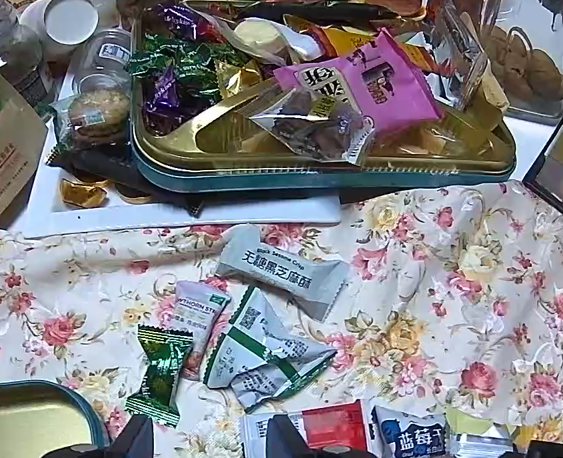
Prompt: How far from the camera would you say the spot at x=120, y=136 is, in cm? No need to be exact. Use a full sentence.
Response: The estimated depth of the spot at x=120, y=136 from the camera is 36cm.

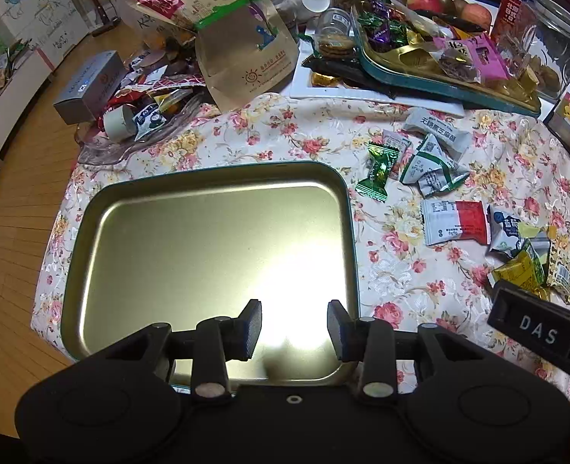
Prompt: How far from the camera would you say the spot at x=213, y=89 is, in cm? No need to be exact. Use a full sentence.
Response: The estimated depth of the spot at x=213, y=89 from the camera is 32cm.

